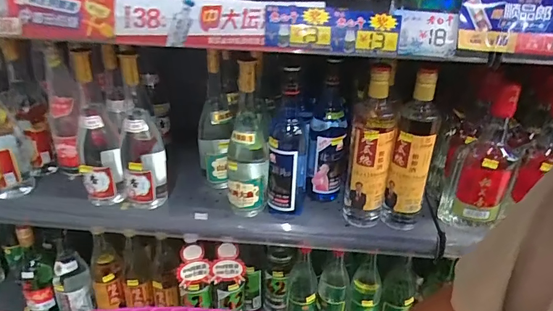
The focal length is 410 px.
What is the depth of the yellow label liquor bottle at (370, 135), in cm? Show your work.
Endpoints: (382, 62), (363, 227)
Actual size ≈ 26.6 cm
Size in the image = √((382 − 363)² + (227 − 62)²) = 166 px
Distance = focal length × actual size / size in the image = 410 × 26.6 / 166 = 65.7 cm
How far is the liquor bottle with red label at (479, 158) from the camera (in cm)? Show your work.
Endpoints: (518, 83), (460, 226)
Actual size ≈ 24.5 cm
Size in the image = √((518 − 460)² + (226 − 83)²) = 154 px
Distance = focal length × actual size / size in the image = 410 × 24.5 / 154 = 65.2 cm
